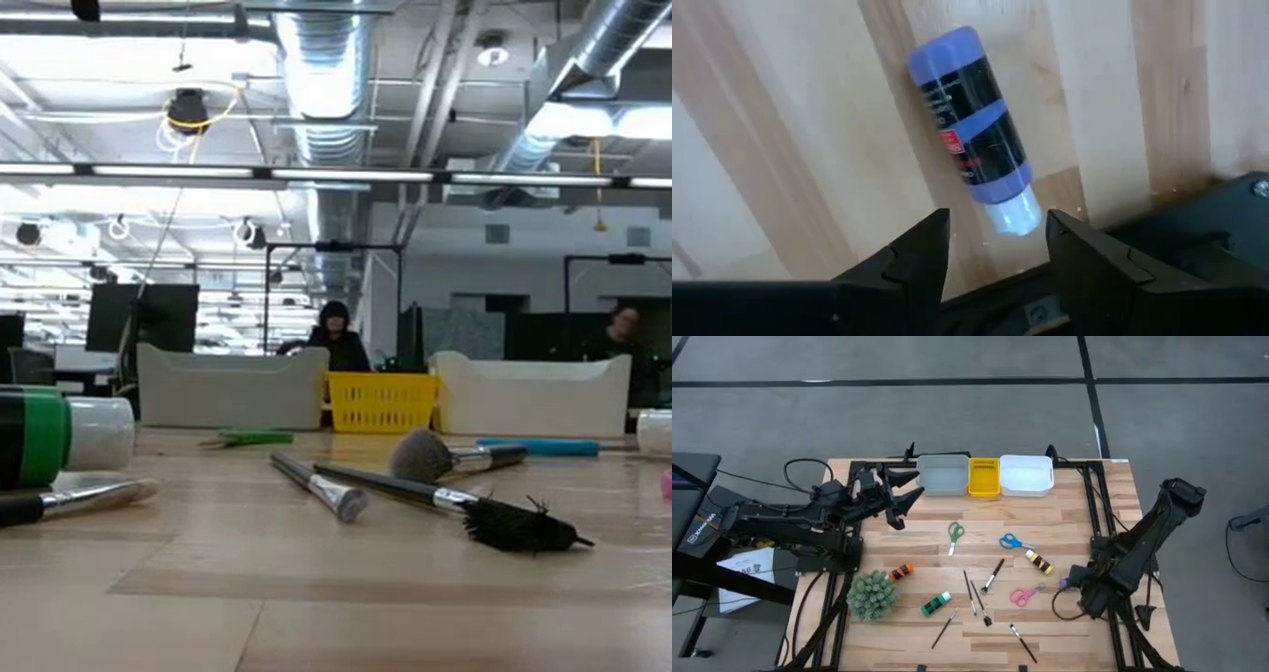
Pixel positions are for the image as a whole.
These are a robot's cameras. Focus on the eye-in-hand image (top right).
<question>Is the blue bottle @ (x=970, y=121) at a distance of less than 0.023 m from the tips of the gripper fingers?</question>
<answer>no</answer>
